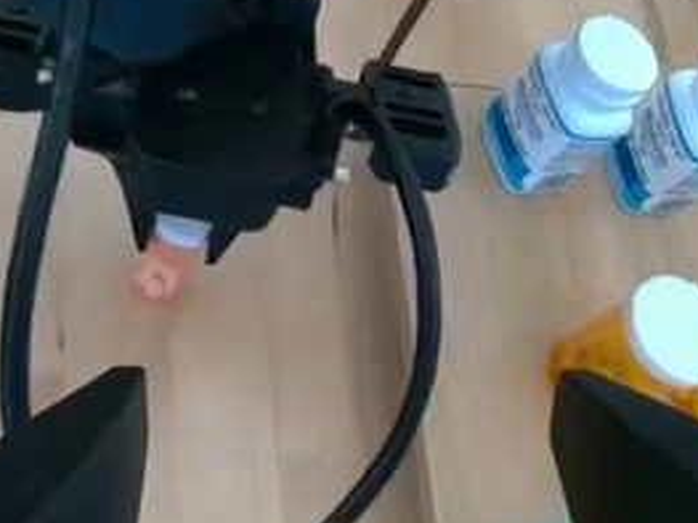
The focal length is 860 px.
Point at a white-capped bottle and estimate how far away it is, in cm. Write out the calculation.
Pixel: (561, 118)
Endpoints: (500, 174), (640, 33)
Size in the image = √((640 − 500)² + (174 − 33)²) = 199 px
Actual size ≈ 8.9 cm
Distance = focal length × actual size / size in the image = 860 × 8.9 / 199 = 38.5 cm
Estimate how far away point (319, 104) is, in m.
0.251
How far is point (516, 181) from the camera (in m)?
0.419
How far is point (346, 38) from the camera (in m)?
0.501
